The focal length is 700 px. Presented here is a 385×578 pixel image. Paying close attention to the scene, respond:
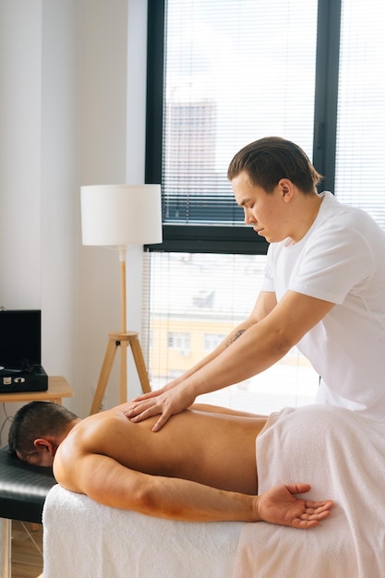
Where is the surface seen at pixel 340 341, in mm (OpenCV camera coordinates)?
(397, 140, 1889)

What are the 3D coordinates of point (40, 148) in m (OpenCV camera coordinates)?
(-0.67, -0.62, 3.09)

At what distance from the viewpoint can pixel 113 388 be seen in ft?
11.8

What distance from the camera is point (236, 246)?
367 cm

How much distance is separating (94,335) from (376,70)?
1.94 meters

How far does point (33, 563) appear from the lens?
2508 millimetres

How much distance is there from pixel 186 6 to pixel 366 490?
9.60ft

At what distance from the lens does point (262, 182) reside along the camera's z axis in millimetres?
1866

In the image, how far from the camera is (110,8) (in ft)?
11.3

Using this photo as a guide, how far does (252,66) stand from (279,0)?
0.35 metres

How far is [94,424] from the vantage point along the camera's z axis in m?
1.75

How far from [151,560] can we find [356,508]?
46cm

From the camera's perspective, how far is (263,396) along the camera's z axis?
3730mm

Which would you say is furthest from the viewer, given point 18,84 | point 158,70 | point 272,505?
point 158,70

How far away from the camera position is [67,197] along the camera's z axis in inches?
134

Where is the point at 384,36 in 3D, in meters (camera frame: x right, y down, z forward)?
(0.95, -1.24, 3.46)

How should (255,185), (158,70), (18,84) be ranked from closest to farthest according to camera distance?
(255,185) < (18,84) < (158,70)

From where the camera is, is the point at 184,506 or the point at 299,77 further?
the point at 299,77

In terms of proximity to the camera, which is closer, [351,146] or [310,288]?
[310,288]

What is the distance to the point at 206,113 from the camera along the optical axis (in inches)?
145

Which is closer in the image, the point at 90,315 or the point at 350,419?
the point at 350,419

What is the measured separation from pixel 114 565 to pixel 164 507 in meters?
0.19

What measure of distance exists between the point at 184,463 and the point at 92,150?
2.18 m
